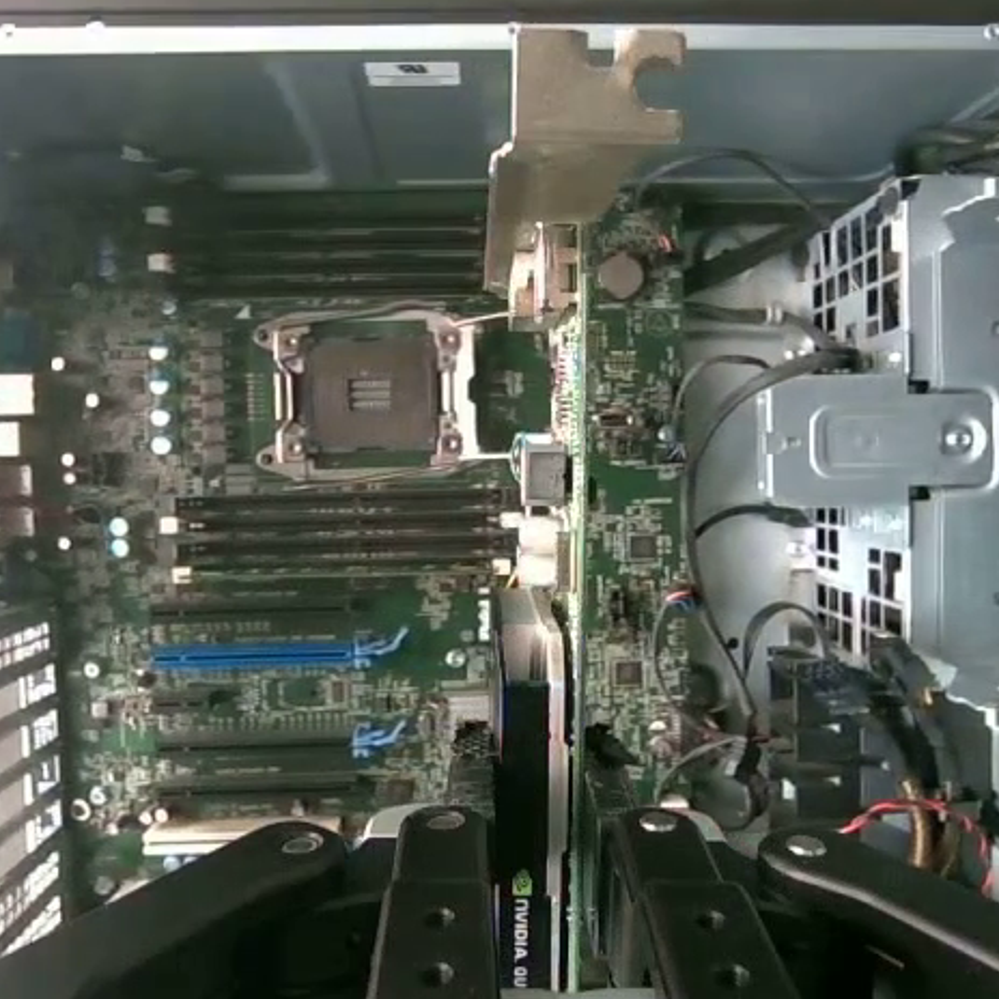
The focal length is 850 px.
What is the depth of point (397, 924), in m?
0.08
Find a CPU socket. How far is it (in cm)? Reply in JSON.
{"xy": [367, 386], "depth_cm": 38.1}
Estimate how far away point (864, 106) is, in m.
0.30
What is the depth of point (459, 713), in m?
0.39
